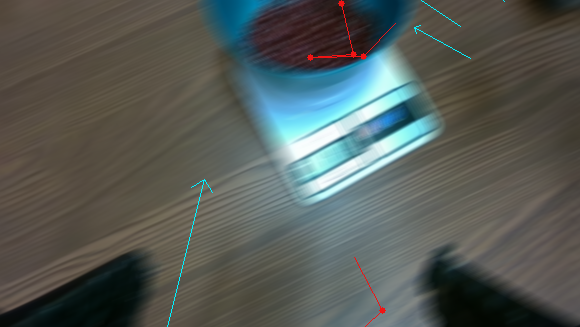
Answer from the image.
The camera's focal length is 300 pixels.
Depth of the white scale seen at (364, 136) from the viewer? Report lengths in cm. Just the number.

29.4

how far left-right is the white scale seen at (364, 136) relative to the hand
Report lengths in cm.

right 7.3

